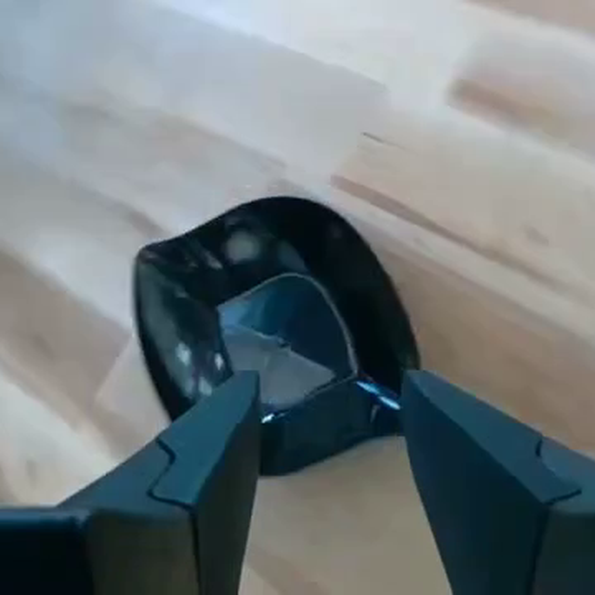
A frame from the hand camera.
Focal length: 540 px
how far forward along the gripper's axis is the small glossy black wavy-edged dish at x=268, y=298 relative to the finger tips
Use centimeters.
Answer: 7.1 centimeters.
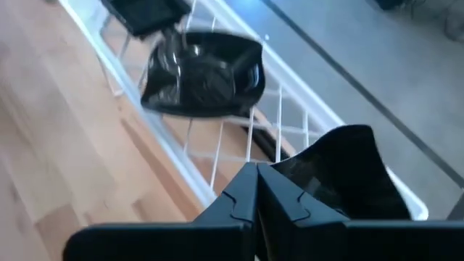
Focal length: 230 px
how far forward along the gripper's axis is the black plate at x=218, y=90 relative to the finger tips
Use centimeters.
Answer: 7.8 centimeters.
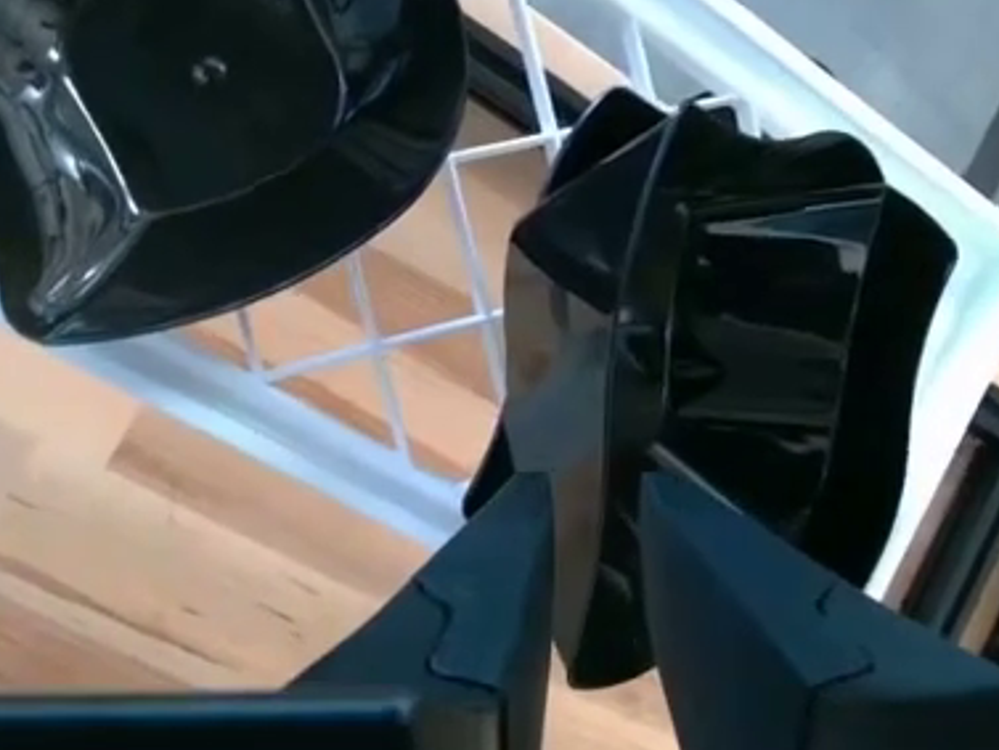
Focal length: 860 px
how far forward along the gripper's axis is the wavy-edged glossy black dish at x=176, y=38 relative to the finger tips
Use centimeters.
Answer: 6.6 centimeters.
